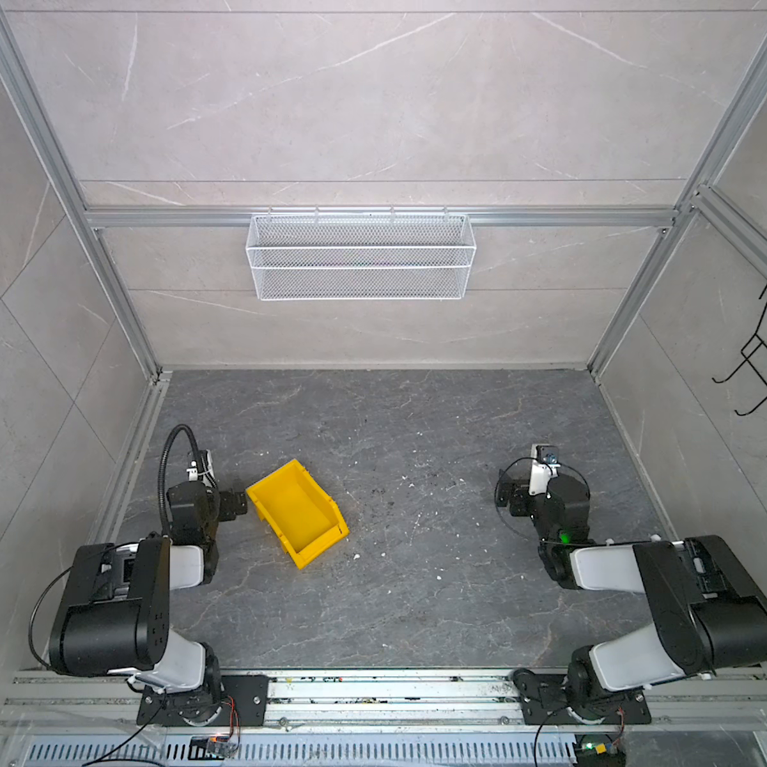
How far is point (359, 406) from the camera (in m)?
1.151
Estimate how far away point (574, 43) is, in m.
0.739
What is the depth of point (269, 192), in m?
0.917
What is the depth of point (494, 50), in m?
0.740
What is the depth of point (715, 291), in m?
0.878
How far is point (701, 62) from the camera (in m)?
0.764
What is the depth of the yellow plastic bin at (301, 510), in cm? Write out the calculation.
True size ≈ 19.0 cm
Endpoints: (273, 471), (329, 549)
Size in pixels = √((329 − 273)² + (549 − 471)²) = 96 px
Focal length ≈ 470 px
Distance from the camera = focal length × true size ÷ size in pixels = 470 × 19.0 ÷ 96 = 93.0 cm
